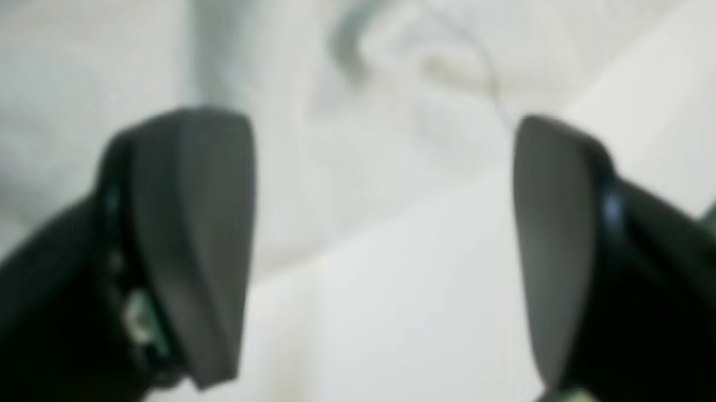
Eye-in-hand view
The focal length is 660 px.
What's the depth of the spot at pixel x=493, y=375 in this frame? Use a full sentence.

Seen from the camera, the spot at pixel x=493, y=375 lies at a depth of 318 millimeters.

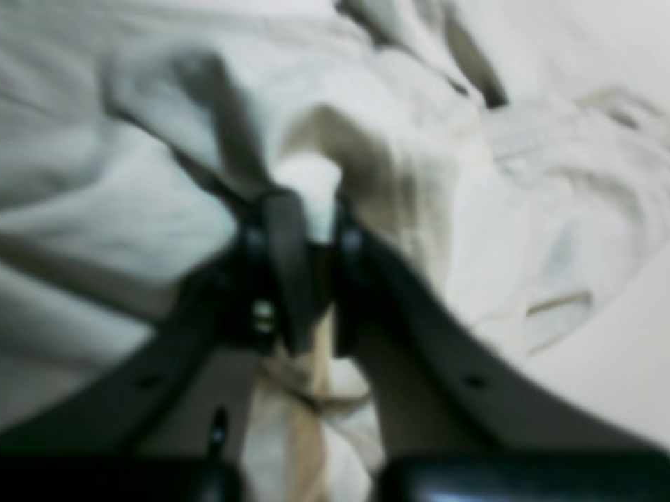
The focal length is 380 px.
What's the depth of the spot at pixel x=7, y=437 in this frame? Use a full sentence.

Seen from the camera, the spot at pixel x=7, y=437 lies at a depth of 44 millimeters.

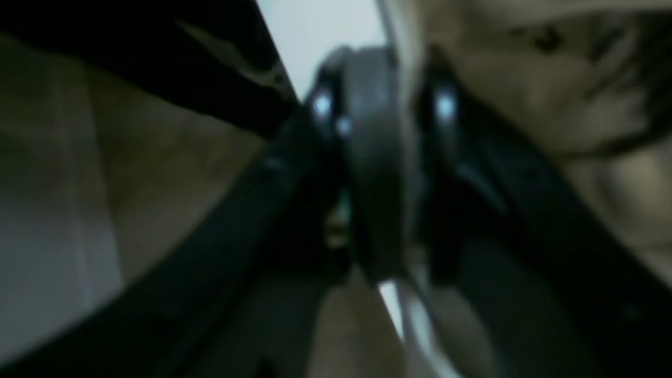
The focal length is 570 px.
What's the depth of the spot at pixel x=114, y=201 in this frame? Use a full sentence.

Seen from the camera, the spot at pixel x=114, y=201 lies at a depth of 1605 millimeters.

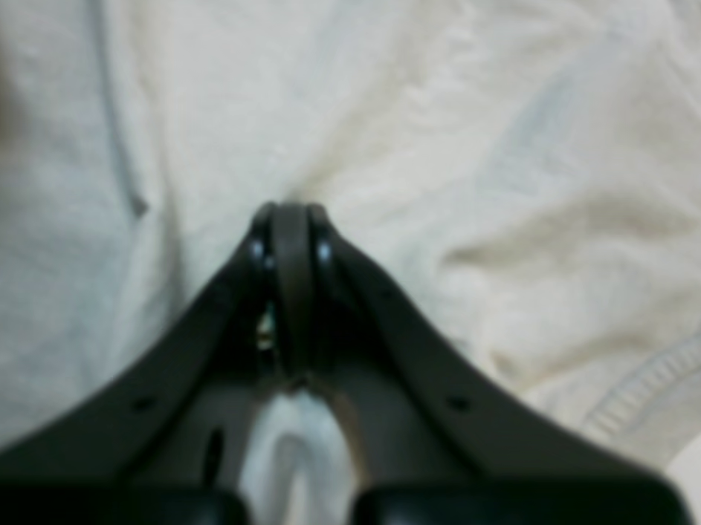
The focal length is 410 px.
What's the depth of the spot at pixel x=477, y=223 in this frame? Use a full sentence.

Seen from the camera, the spot at pixel x=477, y=223 lies at a depth of 141 millimeters.

